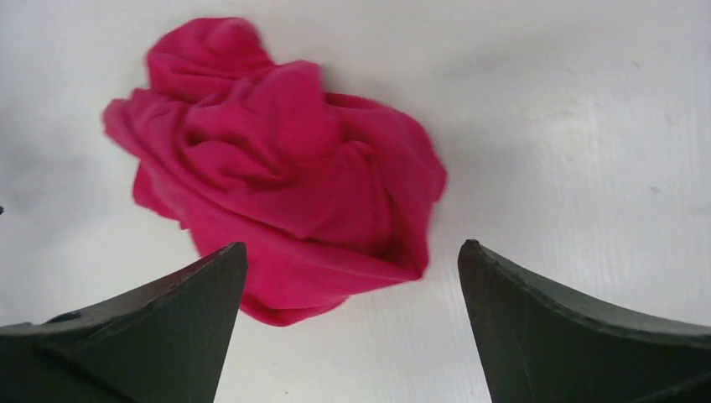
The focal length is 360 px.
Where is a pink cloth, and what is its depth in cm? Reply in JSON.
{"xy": [288, 167], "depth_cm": 22.1}
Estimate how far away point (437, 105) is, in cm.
23.7
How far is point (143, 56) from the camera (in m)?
0.310
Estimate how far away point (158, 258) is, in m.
0.348
